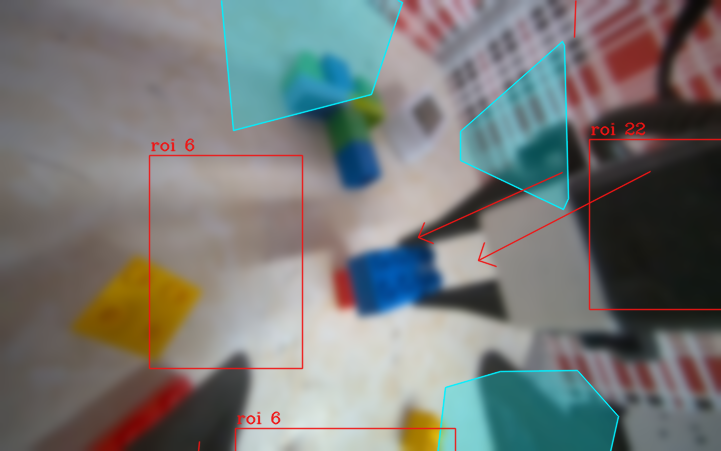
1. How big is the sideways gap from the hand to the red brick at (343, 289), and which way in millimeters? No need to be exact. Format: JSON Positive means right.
{"right_mm": -19}
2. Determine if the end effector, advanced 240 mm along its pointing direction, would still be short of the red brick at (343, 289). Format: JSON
{"answer": false}
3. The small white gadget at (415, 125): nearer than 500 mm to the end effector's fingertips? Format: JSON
{"answer": true}
